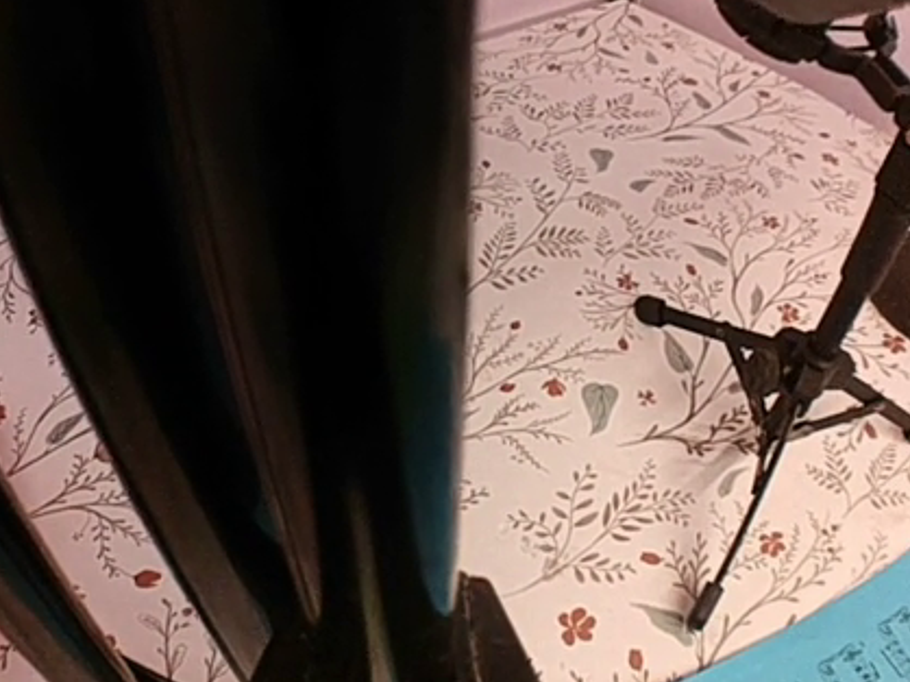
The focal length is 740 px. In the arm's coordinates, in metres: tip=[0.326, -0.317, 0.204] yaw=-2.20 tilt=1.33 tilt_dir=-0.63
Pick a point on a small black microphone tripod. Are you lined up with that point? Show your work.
Small black microphone tripod: pixel (789, 367)
Going straight down, the gripper lands at: (396, 607)
Error right in the image ≈ 0.175 m
Error up in the image ≈ 0.150 m
Image right, in the arm's axes = (cos(yaw), sin(yaw)) = (cos(-2.20), sin(-2.20)) = (-0.589, -0.808)
Image up, in the arm's axes = (-sin(yaw), cos(yaw)) = (0.808, -0.589)
Move = error right × image right + error up × image up = 0.175 × (-0.589, -0.808) + 0.150 × (0.808, -0.589) = (0.018, -0.230) m
New position = tip + move = (0.326, -0.317) + (0.018, -0.230) = (0.344, -0.547) m
Distance to move = √(0.018² + (-0.230)²) = 0.231 m
Lined up (within 0.02 m)? 0.231 ≥ 0.02, so no
